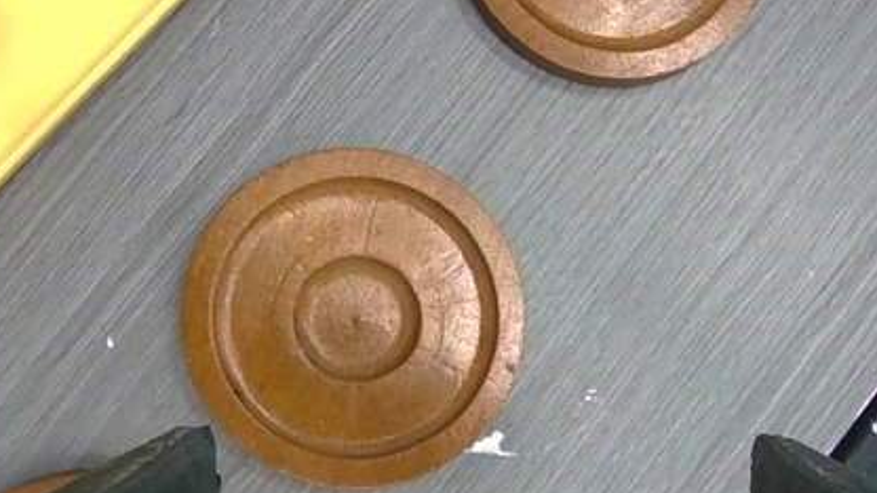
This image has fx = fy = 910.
Edge to edge, how wide is the wooden coaster seen at x=355, y=319? I need it in inches. Answer in a sentence.
A grasp on the wooden coaster seen at x=355, y=319 requires a jaw opening of about 4.2 inches.
camera to the wooden coaster seen at x=355, y=319 distance pls
I need it in inches. Answer in a sentence.
The wooden coaster seen at x=355, y=319 sits 11.7 inches from the camera.
